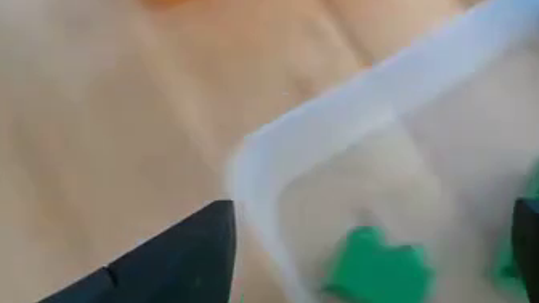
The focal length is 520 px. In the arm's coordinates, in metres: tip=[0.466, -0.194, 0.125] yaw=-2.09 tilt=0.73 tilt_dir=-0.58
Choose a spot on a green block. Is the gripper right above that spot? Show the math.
Green block: at (382, 274)
Spot straight below the gripper: (352, 258)
Offset right in the picture ≈ 0.010 m
Offset up in the picture ≈ -0.005 m
Picture right, in the arm's axes = (cos(yaw), sin(yaw)) = (cos(-2.09), sin(-2.09)) = (-0.496, -0.868)
Picture up, in the arm's axes = (-sin(yaw), cos(yaw)) = (0.868, -0.496)
Move = offset right * picture right + offset up * picture up = 0.010 * (-0.496, -0.868) + (-0.005) * (0.868, -0.496) = (-0.009, -0.006) m
New position = tip + move = (0.466, -0.194) + (-0.009, -0.006) = (0.457, -0.200) m
Distance to move = sqrt((-0.009)^2 + (-0.006)^2) = 0.011 m
Lined up (within 0.02 m)? 0.011 < 0.02, so yes
